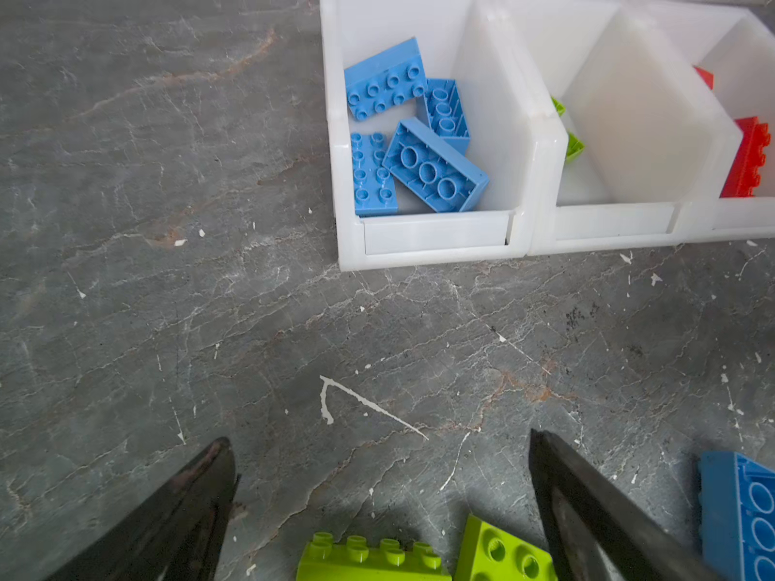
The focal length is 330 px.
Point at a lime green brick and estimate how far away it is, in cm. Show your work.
Pixel: (353, 561)
Edge pixels: (302, 556), (439, 556)
Size in pixels = 439 - 302 = 137 px
Physical size ≈ 5.8 cm
Depth = focal length * physical size / size in pixels = 330 * 5.8 / 137 = 14.0 cm
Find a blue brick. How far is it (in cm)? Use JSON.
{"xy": [385, 79], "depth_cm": 24.5}
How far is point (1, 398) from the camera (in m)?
0.168
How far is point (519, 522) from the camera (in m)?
0.173
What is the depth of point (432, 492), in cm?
17.4
